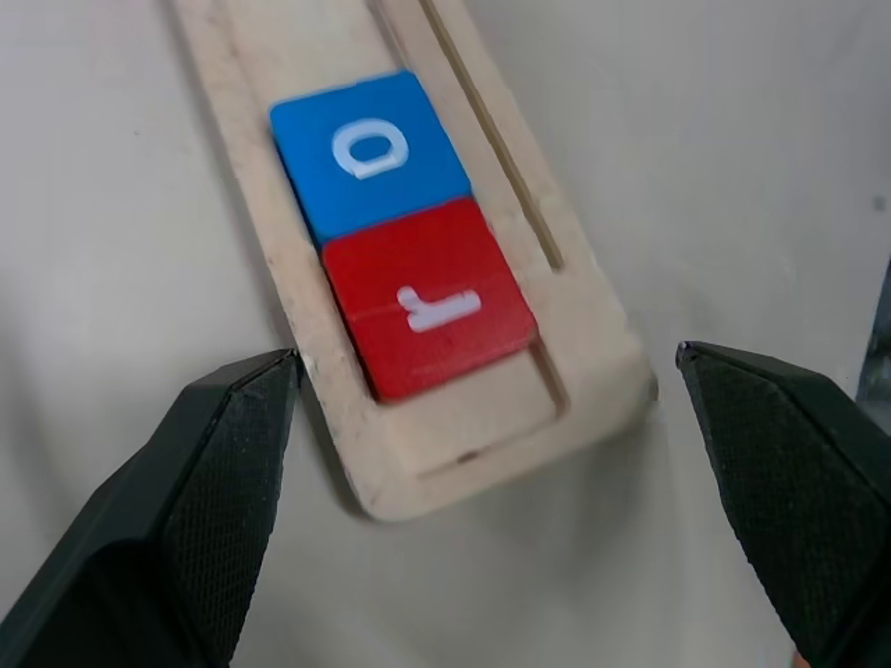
How wide is the blue block where the fingers would close on it (centimetres)?
Answer: 3.1 cm.
Estimate the real-world distance between the blue block @ (369,156) and the wooden tray @ (428,451). Measure in centimetres.
Answer: 5.6 cm.
